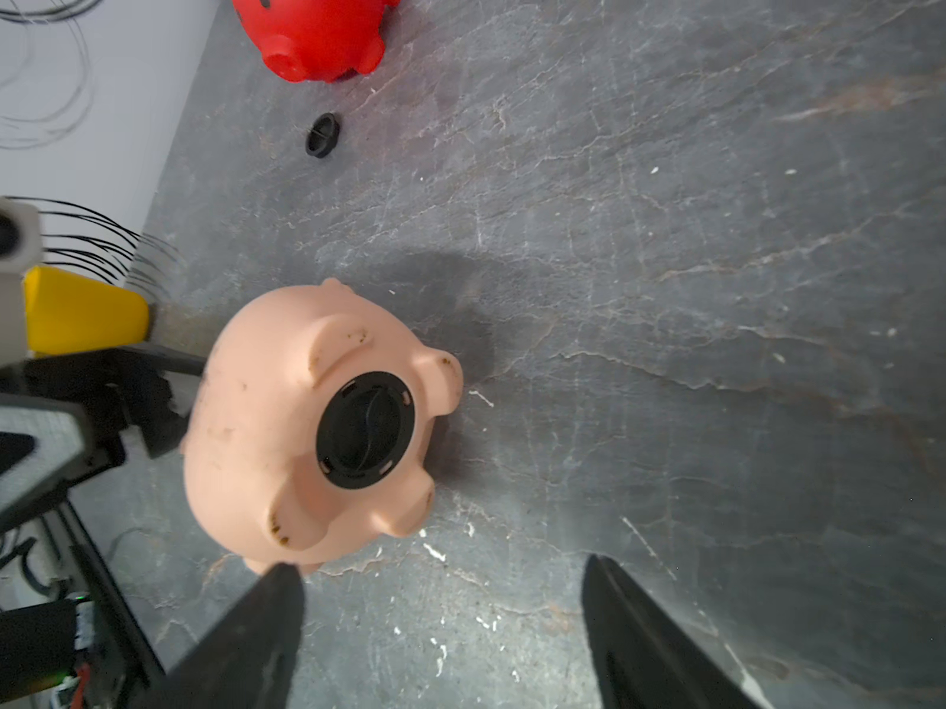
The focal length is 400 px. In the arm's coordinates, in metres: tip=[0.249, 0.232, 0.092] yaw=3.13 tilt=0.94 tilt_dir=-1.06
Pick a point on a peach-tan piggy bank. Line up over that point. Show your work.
Peach-tan piggy bank: pixel (326, 390)
Going straight down, the gripper lands at: (571, 546)
Gap right in the image ≈ -0.053 m
Gap up in the image ≈ 0.049 m
Image right, in the arm's axes = (cos(yaw), sin(yaw)) = (cos(3.13), sin(3.13)) = (-1.000, 0.012)
Image up, in the arm's axes = (-sin(yaw), cos(yaw)) = (-0.012, -1.000)
Move = gap right × image right + gap up × image up = -0.053 × (-1.000, 0.012) + 0.049 × (-0.012, -1.000) = (0.052, -0.050) m
Target = tip + move = (0.249, 0.232) + (0.052, -0.050) = (0.301, 0.182) m
Length of the move = √(0.052² + (-0.050)²) = 0.072 m
Lined up before the move (within 0.02 m)? 0.072 ≥ 0.02, so no
